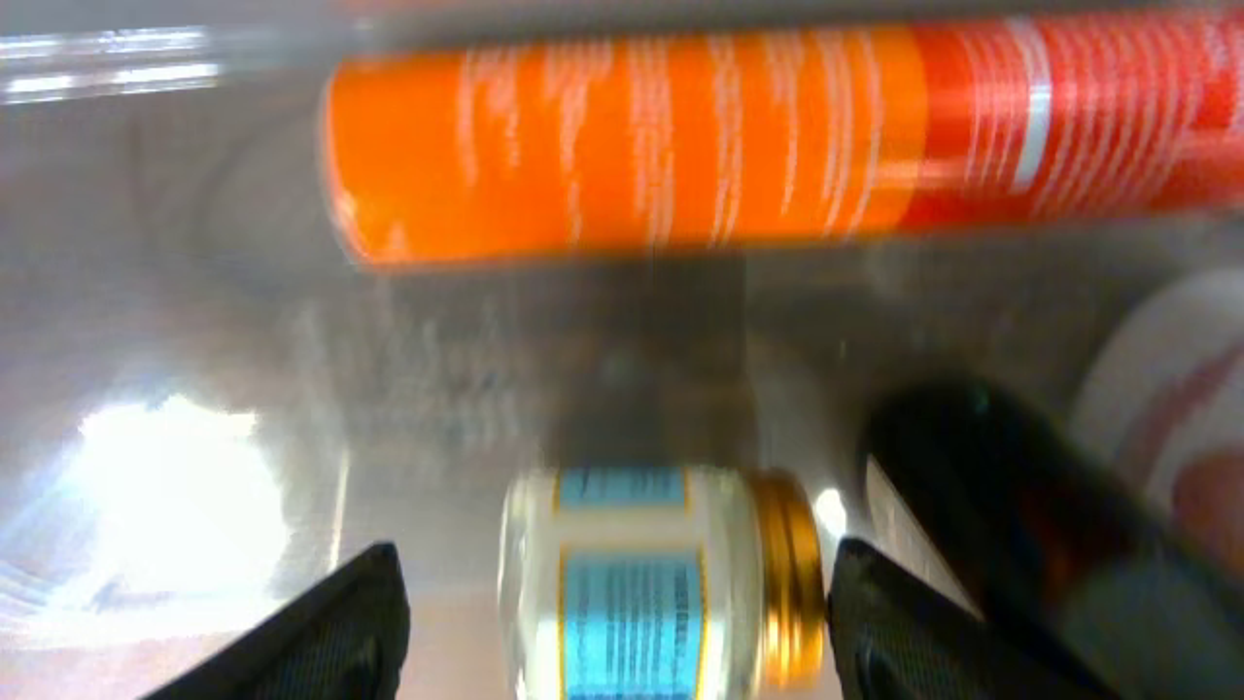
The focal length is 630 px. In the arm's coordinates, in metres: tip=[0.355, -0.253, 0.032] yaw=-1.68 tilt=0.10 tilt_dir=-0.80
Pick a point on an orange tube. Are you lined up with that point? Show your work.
Orange tube: at (813, 135)
Where the gripper would land: (619, 575)
Gap right in the image ≈ 0.026 m
Gap up in the image ≈ 0.062 m
Image right, in the arm's axes = (cos(yaw), sin(yaw)) = (cos(-1.68), sin(-1.68)) = (-0.109, -0.994)
Image up, in the arm's axes = (-sin(yaw), cos(yaw)) = (0.994, -0.109)
Move = gap right × image right + gap up × image up = 0.026 × (-0.109, -0.994) + 0.062 × (0.994, -0.109) = (0.059, -0.033) m
Target = tip + move = (0.355, -0.253) + (0.059, -0.033) = (0.414, -0.286) m
Distance to move = √(0.059² + (-0.033)²) = 0.068 m
Lined up (within 0.02 m)? 0.068 ≥ 0.02, so no
